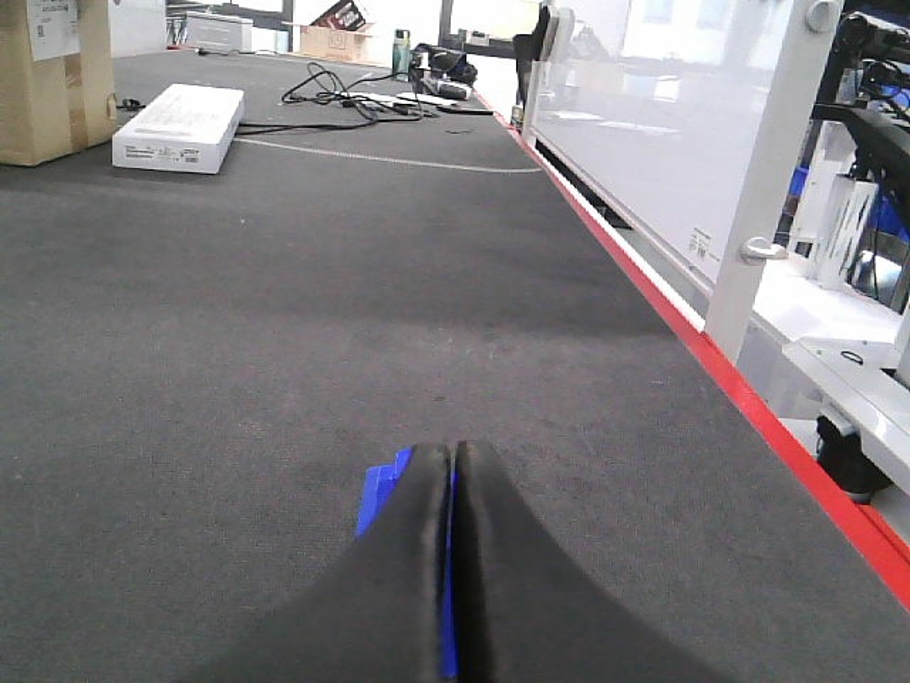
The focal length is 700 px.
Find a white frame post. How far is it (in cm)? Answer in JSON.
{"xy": [767, 172], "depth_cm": 62.4}
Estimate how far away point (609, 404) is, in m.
0.529
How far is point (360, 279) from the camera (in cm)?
71.1
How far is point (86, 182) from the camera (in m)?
0.911
